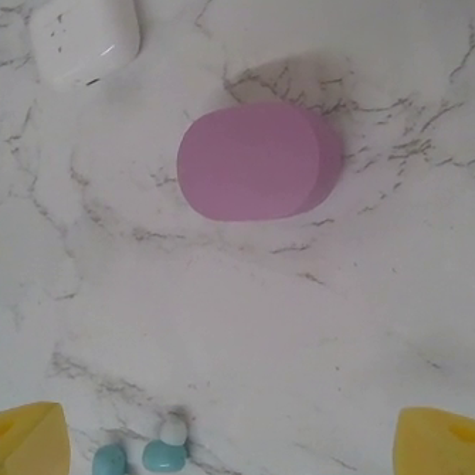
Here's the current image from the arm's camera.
To bring the glossy white case near <84, 26> to the horizontal middle of the image, push it to the right.
To line up with the gripper, the earbuds should be shifted sideways, as seen in the image, to the right.
To place the earbuds at the matte pink case near <258, 163>, the robot would have to move it horizontally to the right in the image.
For the matte pink case near <258, 163> versus the earbuds in the camera frame, the vertical direction is up.
The earbuds is the target; the vertical direction the glossy white case near <84, 26> needs to travel in the image is down.
